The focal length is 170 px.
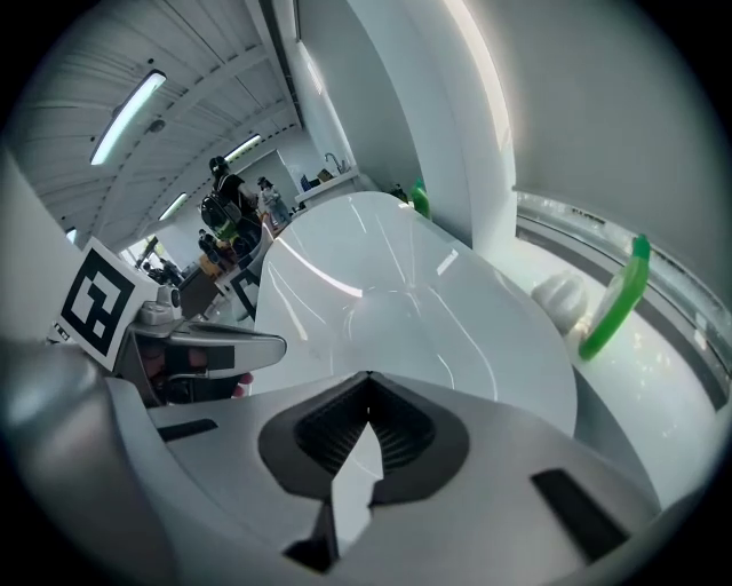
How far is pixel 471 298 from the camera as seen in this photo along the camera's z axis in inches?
15.25

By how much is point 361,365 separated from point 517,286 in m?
0.626

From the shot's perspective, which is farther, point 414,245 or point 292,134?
point 292,134

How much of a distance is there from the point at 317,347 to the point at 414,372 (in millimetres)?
388

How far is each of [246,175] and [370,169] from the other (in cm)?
453.6

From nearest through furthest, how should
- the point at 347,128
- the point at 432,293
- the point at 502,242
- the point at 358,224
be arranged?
the point at 502,242, the point at 432,293, the point at 358,224, the point at 347,128

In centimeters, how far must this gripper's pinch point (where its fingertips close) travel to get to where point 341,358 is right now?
66.9

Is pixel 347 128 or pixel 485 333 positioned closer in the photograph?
pixel 485 333

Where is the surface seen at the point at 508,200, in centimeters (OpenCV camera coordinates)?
(40.0, -25.1, 37.9)

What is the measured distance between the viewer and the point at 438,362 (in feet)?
1.894

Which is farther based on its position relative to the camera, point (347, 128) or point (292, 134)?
point (292, 134)

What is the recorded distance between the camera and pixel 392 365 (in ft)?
2.131

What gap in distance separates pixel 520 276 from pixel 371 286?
2.336 ft

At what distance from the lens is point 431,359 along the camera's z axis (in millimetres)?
597

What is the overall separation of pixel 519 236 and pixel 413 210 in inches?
15.49

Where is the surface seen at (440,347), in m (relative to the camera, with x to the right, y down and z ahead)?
(0.269, 0.215, 0.592)

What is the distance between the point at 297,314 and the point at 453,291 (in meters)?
0.588

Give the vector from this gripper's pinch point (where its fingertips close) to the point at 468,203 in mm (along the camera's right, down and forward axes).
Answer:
(254, -265, 258)

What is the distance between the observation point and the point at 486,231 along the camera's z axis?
1.364ft

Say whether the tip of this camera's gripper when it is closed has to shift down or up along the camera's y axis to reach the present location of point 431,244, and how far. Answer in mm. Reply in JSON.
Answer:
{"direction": "up", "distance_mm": 190}

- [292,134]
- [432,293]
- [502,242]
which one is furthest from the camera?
[292,134]

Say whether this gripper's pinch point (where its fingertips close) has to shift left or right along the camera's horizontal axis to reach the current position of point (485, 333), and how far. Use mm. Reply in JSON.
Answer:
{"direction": "right", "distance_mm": 289}

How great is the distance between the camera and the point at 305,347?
59.1cm

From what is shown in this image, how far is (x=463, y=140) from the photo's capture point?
0.274m

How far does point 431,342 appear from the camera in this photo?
637 mm

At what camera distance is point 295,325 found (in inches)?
24.67

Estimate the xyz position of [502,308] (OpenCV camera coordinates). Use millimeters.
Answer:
(264, 38, 287)
